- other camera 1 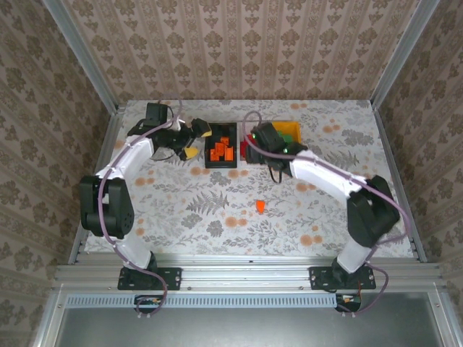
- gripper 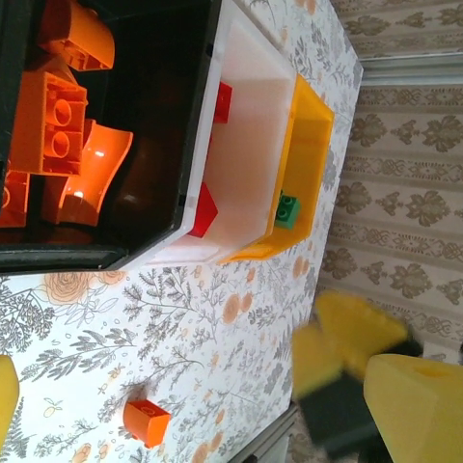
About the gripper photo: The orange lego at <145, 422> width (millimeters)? 43
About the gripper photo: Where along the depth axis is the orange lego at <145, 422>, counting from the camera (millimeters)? 333
